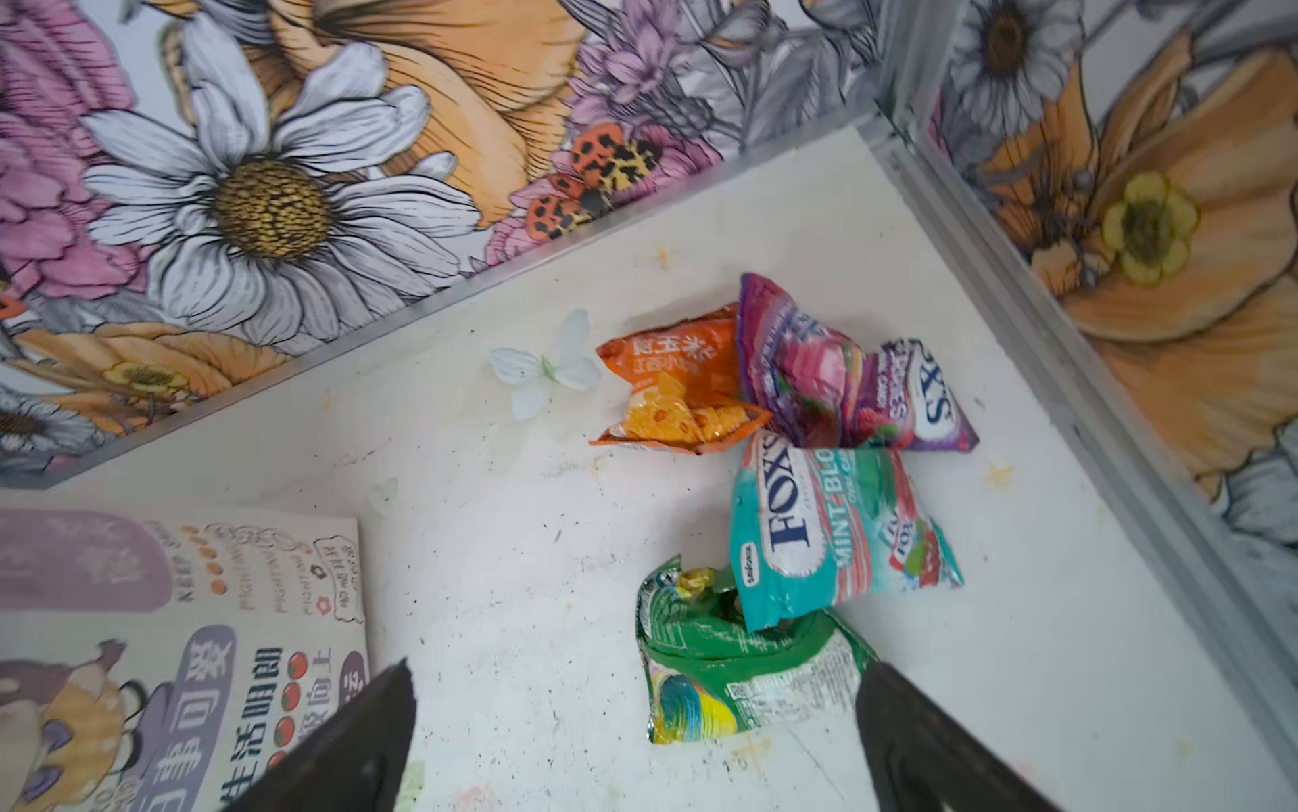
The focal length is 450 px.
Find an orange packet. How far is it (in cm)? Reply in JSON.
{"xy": [678, 365], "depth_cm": 29.5}
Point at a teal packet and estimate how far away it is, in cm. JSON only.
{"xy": [831, 531], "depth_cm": 23.6}
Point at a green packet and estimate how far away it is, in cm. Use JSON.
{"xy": [732, 681], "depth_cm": 24.9}
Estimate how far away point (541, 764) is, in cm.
31.2
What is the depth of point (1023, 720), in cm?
25.5
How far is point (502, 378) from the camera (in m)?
0.429
